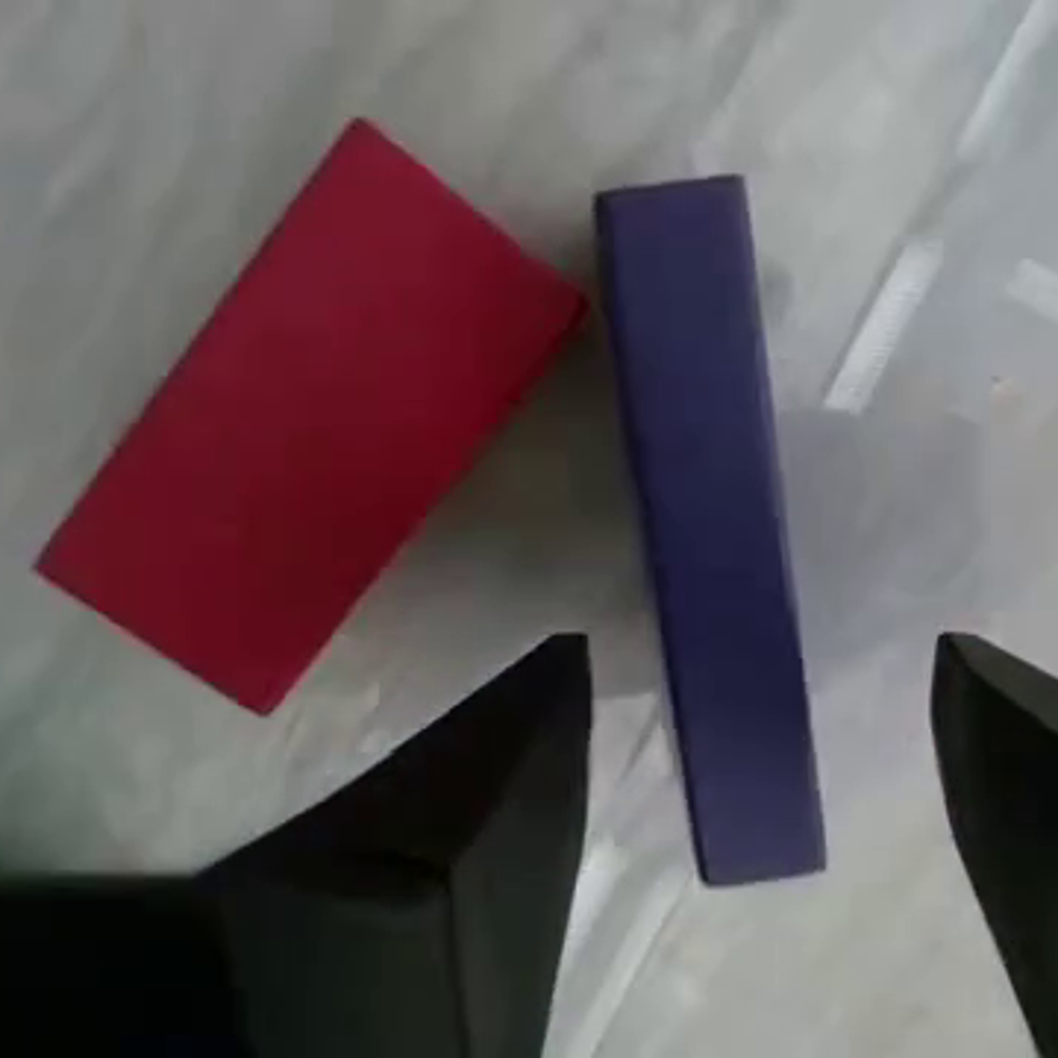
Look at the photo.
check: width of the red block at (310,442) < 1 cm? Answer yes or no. no
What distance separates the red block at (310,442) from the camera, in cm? approximately 10.3 cm
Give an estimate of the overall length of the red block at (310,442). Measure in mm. approximately 59 mm
